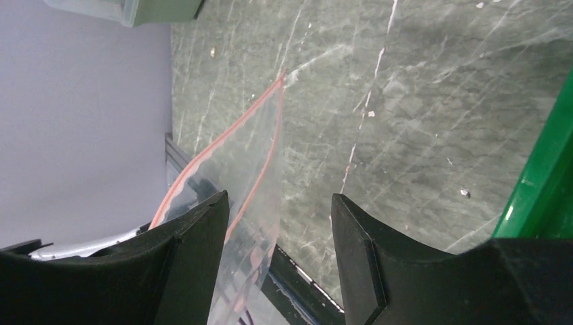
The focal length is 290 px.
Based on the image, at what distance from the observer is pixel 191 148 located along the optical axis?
25.65 inches

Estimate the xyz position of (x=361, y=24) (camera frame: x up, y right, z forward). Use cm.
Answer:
(13.5, 6.8, 28.7)

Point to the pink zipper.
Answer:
[226,133]

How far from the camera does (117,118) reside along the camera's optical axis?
2.134 feet

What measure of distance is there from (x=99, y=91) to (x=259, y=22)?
0.412 meters

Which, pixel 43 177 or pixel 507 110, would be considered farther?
pixel 43 177

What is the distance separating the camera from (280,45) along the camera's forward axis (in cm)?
37.8

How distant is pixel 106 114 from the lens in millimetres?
631

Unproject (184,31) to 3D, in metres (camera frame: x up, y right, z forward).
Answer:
(0.252, -0.209, 0.567)

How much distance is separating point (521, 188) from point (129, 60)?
2.261ft

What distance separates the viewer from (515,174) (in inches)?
8.54

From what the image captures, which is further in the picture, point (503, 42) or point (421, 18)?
point (421, 18)

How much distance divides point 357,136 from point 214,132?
32.4 cm

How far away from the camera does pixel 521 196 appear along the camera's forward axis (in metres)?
0.165

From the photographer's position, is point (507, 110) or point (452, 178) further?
point (452, 178)

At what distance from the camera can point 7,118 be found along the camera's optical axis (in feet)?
1.730

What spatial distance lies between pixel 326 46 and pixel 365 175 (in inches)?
5.86

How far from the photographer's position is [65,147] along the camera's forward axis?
60.8cm
